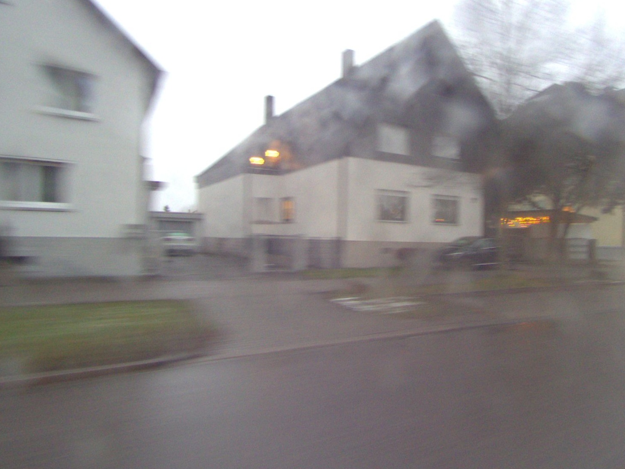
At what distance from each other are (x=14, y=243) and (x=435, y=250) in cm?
1488

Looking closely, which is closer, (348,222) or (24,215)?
(24,215)

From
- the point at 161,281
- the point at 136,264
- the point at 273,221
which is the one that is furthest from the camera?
the point at 273,221

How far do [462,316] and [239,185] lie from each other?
652 inches

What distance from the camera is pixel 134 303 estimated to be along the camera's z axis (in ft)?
25.1

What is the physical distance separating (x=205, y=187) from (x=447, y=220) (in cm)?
1750

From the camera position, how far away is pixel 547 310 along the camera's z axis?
29.5 ft

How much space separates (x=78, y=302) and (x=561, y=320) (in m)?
9.02

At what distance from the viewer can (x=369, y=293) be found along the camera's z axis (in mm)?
9744

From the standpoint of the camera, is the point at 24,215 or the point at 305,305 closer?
the point at 305,305

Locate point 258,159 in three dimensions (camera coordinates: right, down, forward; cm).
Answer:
(-289, -389, 2268)

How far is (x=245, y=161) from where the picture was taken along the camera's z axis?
22095mm

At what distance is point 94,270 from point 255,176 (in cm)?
1101

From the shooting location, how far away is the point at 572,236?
78.4 ft

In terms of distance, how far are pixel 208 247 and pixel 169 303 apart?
69.3 ft

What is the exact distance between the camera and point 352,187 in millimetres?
17242

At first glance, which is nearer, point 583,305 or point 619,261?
point 583,305

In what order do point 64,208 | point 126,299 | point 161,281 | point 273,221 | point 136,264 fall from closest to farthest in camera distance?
point 126,299
point 161,281
point 64,208
point 136,264
point 273,221

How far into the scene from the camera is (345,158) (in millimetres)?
17110

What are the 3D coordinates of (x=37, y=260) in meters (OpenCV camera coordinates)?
(-7.85, 0.70, 12.07)

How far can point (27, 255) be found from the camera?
12.0 m

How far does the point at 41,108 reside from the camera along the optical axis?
12.1 m

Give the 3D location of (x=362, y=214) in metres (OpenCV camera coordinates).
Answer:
(2.09, -0.82, 17.53)
